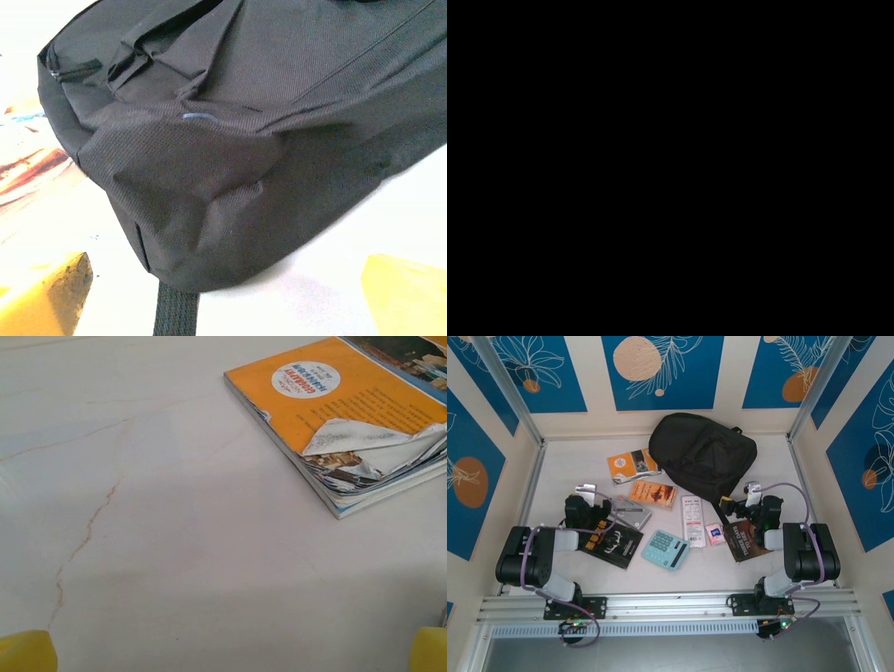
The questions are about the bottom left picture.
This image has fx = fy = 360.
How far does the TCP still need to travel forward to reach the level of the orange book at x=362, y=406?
about 17.2cm
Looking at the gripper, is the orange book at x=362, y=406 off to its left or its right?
right
